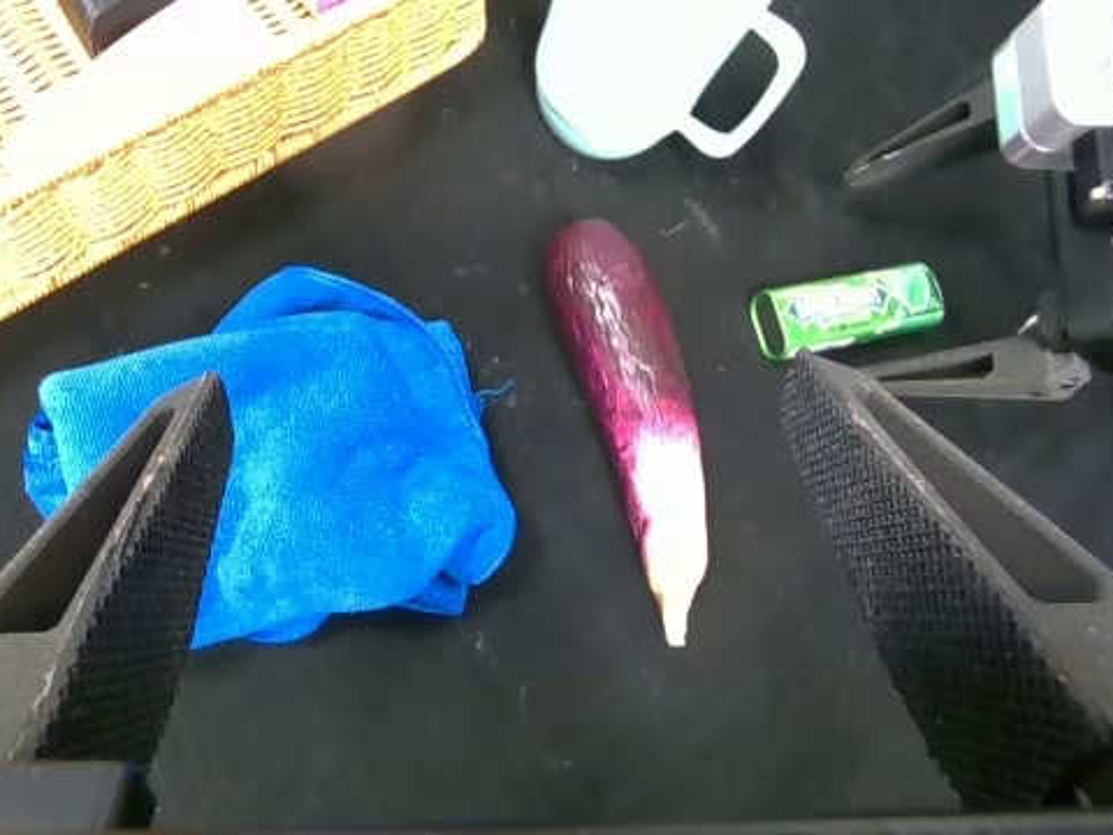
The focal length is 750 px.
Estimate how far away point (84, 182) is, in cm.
26.5
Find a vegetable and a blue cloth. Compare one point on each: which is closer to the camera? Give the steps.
Vegetable: at (613, 321), depth ≈ 29.3 cm
Blue cloth: at (365, 513), depth ≈ 25.1 cm
Comparison: 25.1 < 29.3
Answer: blue cloth
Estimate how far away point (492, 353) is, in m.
0.320
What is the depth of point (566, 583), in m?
0.297
